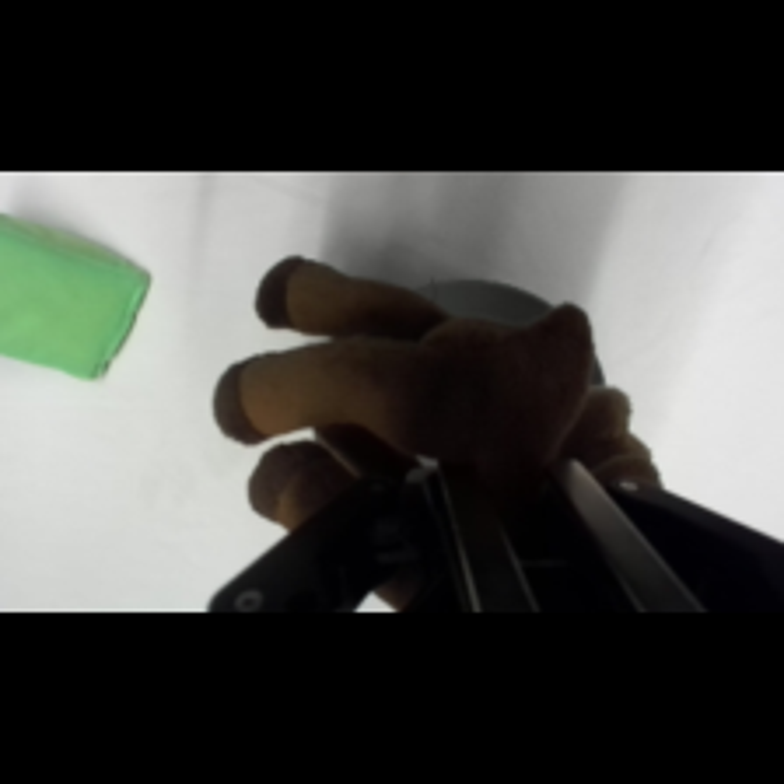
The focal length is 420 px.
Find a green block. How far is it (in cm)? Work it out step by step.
Position in the image: (68, 302)
Edges: (42, 366), (79, 238)
Apparent size = √((79 - 42)² + (366 - 238)²) = 133 px
True size ≈ 8.1 cm
Depth = focal length · true size / apparent size = 420 · 8.1 / 133 = 25.6 cm
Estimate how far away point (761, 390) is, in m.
0.316
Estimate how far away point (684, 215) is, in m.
0.282
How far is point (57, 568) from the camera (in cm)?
32.4
